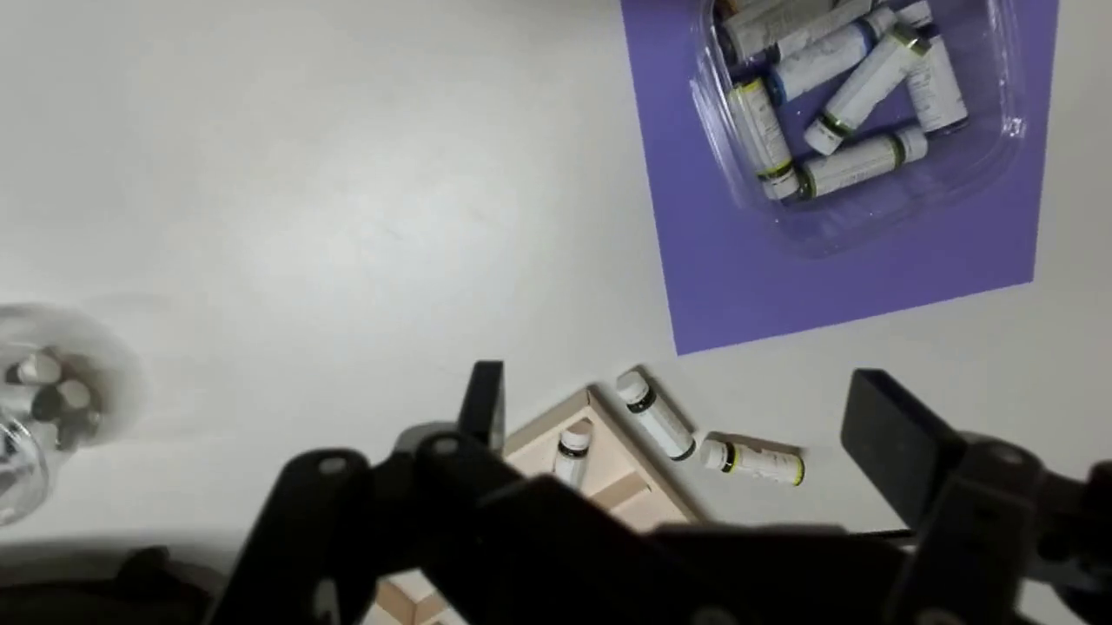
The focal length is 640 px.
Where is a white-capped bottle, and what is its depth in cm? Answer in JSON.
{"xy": [650, 409], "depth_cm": 46.6}
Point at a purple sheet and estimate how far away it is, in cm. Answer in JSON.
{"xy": [751, 293], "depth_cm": 45.5}
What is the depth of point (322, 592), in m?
0.08
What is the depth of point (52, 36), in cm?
37.3
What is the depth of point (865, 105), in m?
0.37
